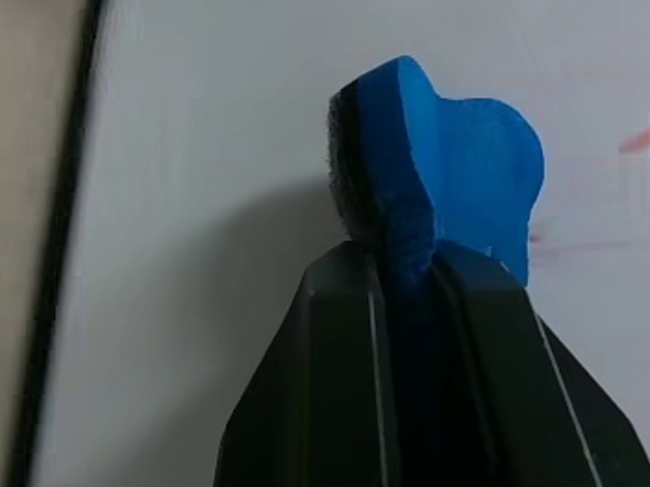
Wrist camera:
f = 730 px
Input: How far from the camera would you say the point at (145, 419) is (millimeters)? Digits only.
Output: 111
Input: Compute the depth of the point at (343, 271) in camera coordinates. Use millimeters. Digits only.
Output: 82
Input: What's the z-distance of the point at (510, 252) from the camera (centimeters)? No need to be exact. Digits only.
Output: 11
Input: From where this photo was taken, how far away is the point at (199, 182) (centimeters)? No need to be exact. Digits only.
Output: 12
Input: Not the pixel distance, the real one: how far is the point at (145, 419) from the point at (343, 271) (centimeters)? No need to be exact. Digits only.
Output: 5
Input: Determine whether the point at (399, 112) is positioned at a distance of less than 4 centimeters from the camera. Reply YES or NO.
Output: NO
